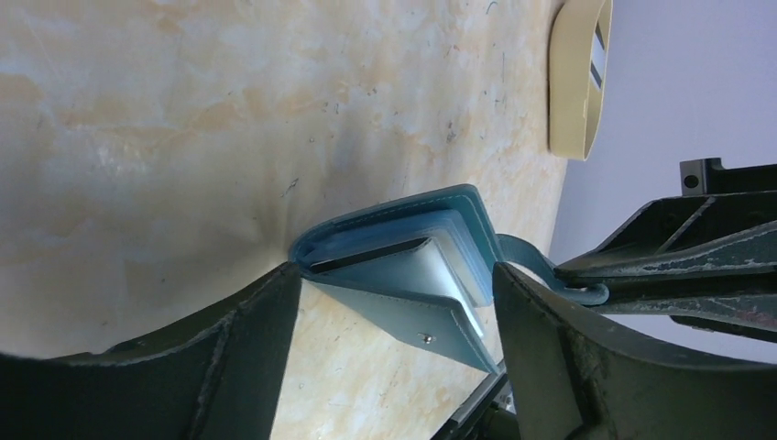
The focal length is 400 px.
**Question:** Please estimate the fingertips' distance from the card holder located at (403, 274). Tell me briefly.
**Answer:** From the fingertips, the distance to the card holder located at (403, 274) comes to 0.4 centimeters.

